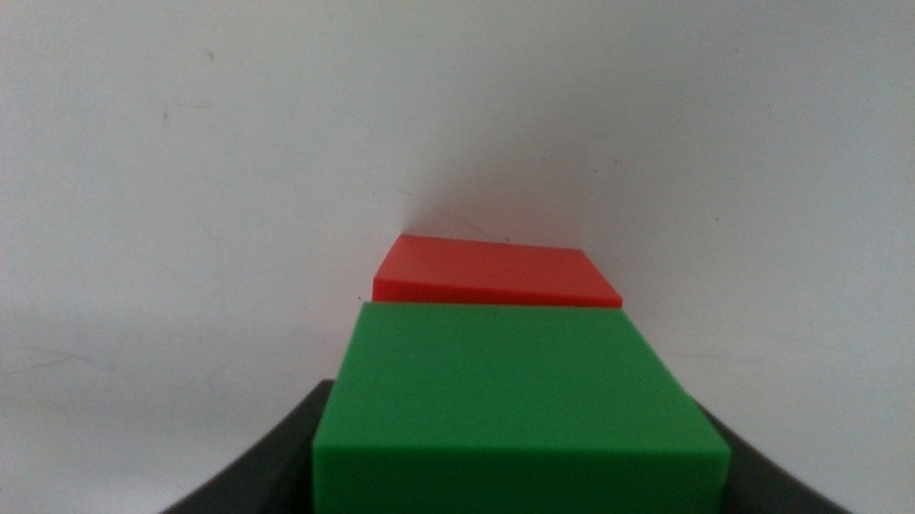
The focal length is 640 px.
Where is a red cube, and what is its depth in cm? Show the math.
Pixel: (495, 273)
Edges: (378, 268), (601, 273)
Size in pixels = sqrt((601 - 378)^2 + (273 - 268)^2) = 223 px
Physical size ≈ 5.3 cm
Distance from the camera = focal length * physical size / size in pixels = 640 * 5.3 / 223 = 15.2 cm
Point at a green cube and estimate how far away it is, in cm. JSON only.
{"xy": [515, 406], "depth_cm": 8.8}
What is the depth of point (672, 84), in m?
0.163
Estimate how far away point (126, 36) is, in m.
0.163
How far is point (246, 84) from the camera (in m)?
0.165
